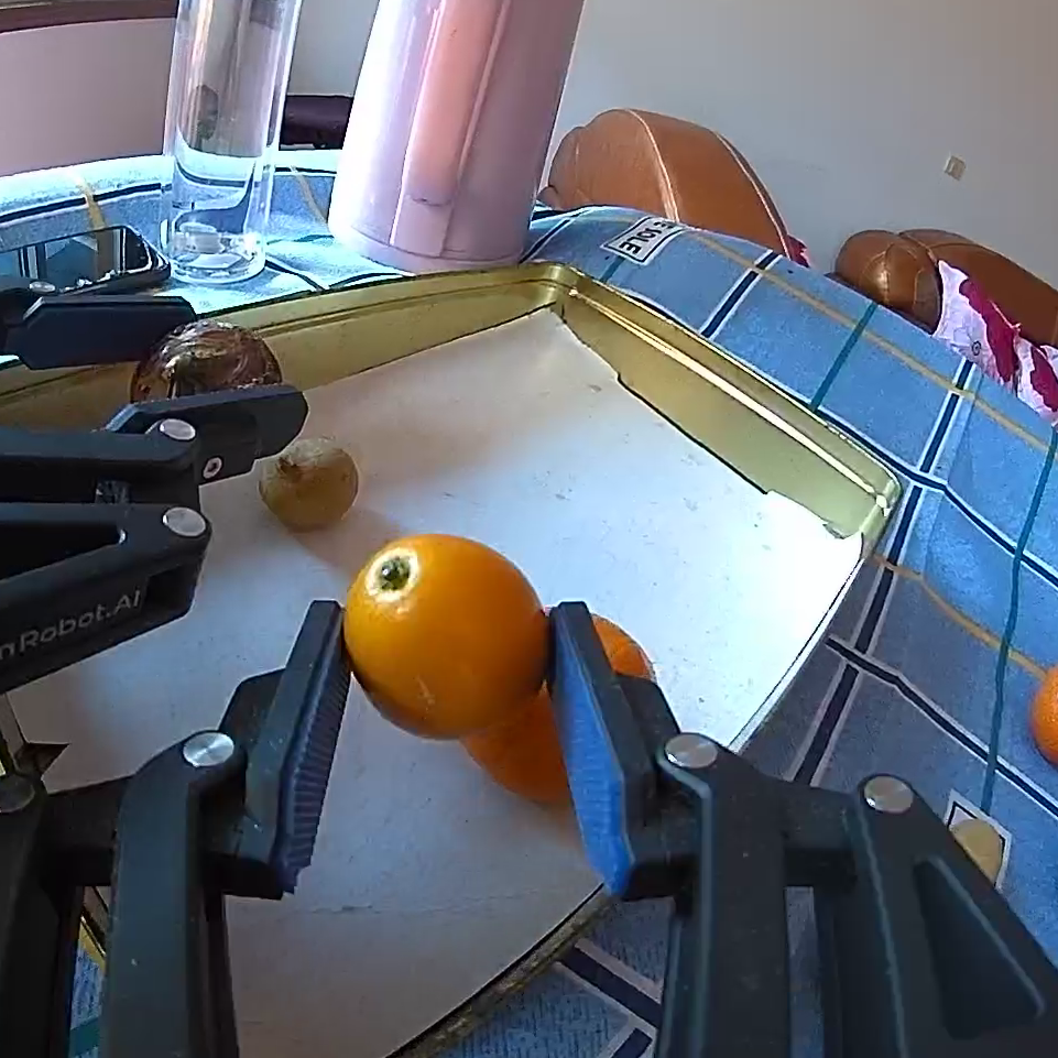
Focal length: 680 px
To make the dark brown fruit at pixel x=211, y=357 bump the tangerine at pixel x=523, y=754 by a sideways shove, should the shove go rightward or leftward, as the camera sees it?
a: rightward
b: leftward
a
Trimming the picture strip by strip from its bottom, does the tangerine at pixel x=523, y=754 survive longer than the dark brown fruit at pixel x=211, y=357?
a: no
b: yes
a
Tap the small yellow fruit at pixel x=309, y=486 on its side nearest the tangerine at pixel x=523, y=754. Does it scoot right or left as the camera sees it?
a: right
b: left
b
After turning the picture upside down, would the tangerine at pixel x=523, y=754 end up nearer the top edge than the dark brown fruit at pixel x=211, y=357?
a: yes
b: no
a
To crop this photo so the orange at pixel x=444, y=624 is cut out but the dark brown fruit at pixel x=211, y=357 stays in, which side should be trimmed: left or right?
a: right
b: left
a
